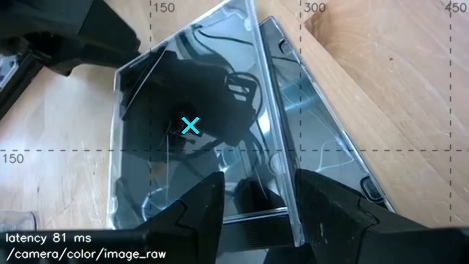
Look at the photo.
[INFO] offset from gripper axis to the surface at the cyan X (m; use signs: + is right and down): -0.043, -0.004
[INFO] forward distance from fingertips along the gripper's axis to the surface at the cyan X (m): 0.065
